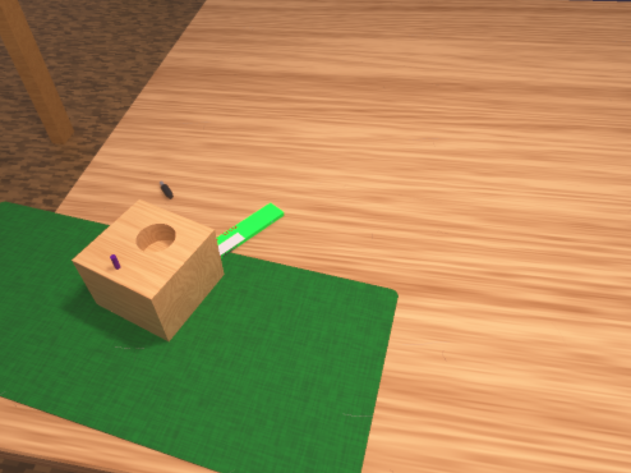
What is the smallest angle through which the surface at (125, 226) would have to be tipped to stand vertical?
~90 degrees
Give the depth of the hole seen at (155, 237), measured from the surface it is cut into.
~23 mm
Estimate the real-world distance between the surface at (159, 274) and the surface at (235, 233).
~135 mm
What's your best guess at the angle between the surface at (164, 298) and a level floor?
~90 degrees
